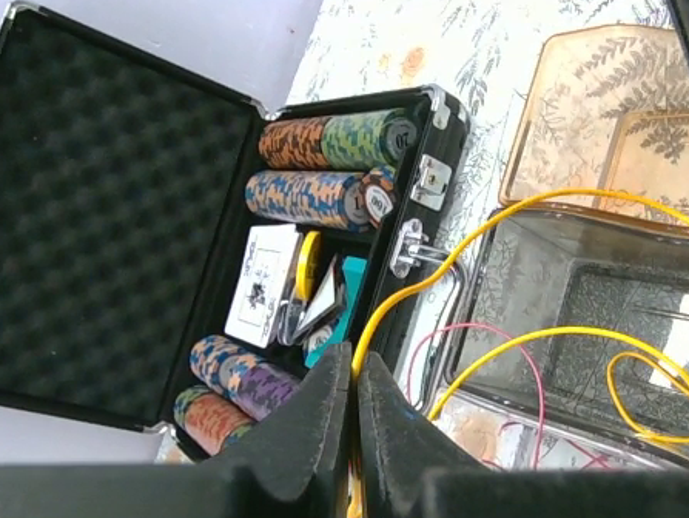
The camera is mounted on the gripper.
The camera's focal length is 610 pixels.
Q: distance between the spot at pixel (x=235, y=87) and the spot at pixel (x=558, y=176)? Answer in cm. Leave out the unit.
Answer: 39.0
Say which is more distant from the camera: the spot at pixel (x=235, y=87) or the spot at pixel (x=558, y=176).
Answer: spot at pixel (x=235, y=87)
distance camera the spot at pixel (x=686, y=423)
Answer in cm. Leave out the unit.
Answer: 23.7
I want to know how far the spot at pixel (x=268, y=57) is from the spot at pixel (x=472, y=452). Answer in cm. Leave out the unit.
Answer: 43.9
